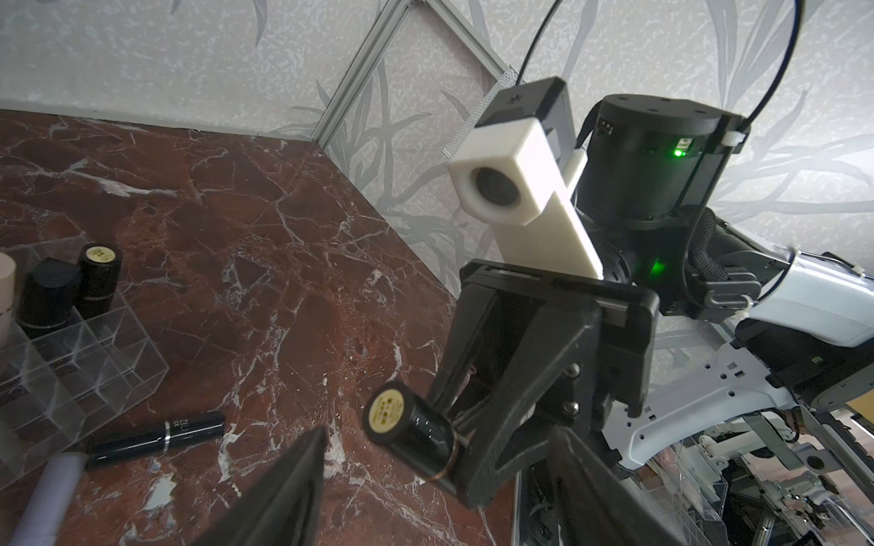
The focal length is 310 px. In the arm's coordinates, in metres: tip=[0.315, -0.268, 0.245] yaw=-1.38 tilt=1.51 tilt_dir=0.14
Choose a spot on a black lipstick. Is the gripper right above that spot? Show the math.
Black lipstick: pixel (409, 423)
Going straight down, the gripper lands at: (431, 447)
Error right in the image: about -0.012 m
Error up in the image: about 0.000 m
Image right, in the arm's axes = (cos(yaw), sin(yaw)) = (cos(-1.38), sin(-1.38)) = (0.190, -0.982)
Image up, in the arm's axes = (-sin(yaw), cos(yaw)) = (0.982, 0.190)
Move = error right * image right + error up * image up = -0.012 * (0.190, -0.982) + 0.000 * (0.982, 0.190) = (-0.002, 0.012) m
New position = tip + move = (0.315, -0.268) + (-0.002, 0.012) = (0.313, -0.256) m
Distance to move = sqrt((-0.002)^2 + 0.012^2) = 0.012 m
Lined up (within 0.02 m)? 0.012 < 0.02, so yes
